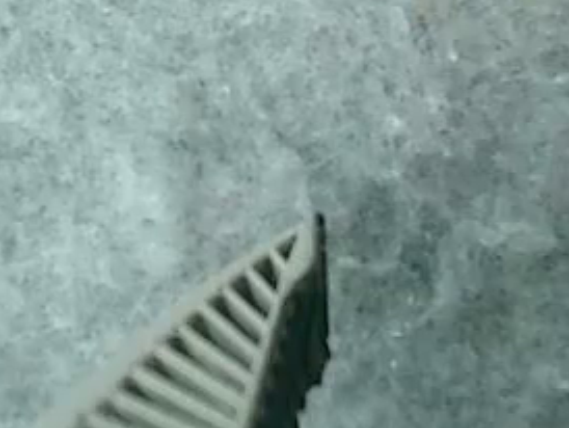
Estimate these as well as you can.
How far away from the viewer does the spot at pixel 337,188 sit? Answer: It's 5.4 inches away.
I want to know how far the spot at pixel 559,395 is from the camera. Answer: 5.3 inches, roughly.
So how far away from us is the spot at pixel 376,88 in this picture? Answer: It's about 5.4 inches away.
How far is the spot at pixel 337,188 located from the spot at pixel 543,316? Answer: Approximately 1.4 inches.
